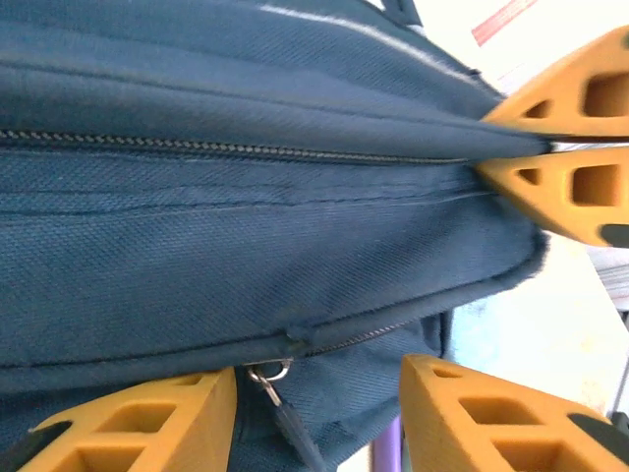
From the camera, how far is the spot at pixel x=617, y=153?
[a] 23mm
[b] 186mm
[c] 93mm
[d] 47mm
[c]
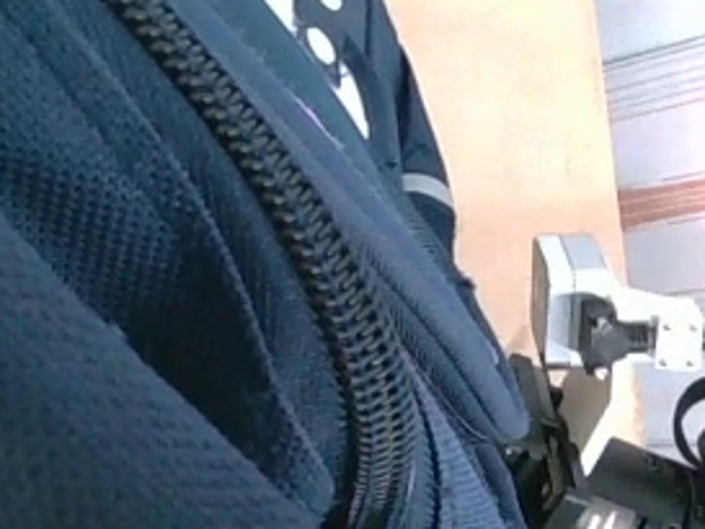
From the camera, how far is the spot at pixel x=608, y=55?
[a] 3133mm
[b] 1612mm
[c] 6089mm
[d] 830mm
[d]
